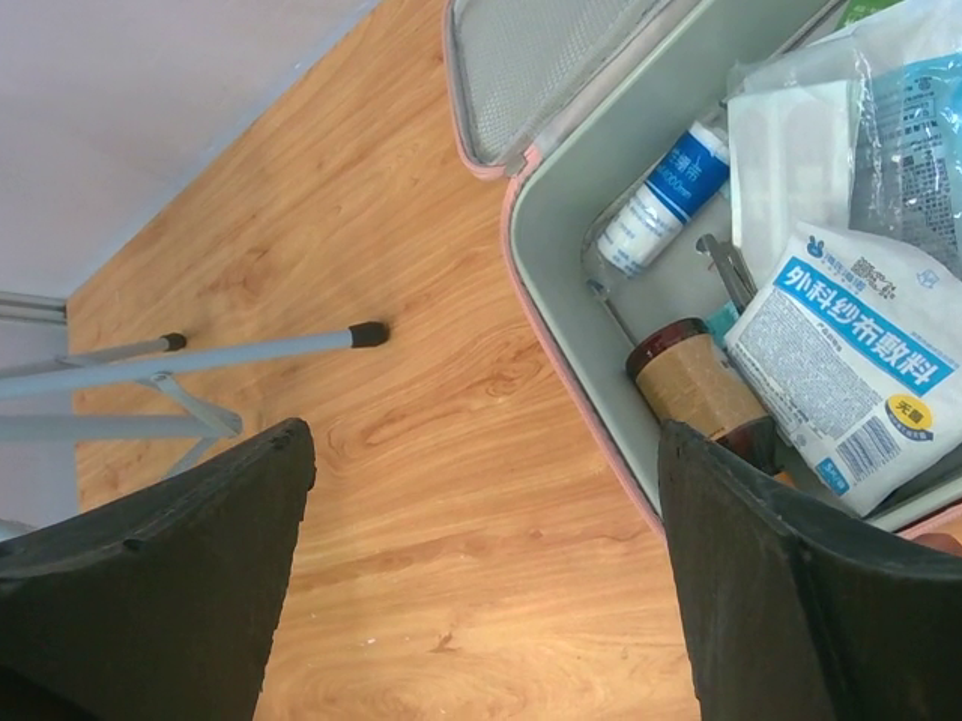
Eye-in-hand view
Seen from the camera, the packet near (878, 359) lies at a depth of 238 millimetres.
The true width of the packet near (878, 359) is 92 millimetres.
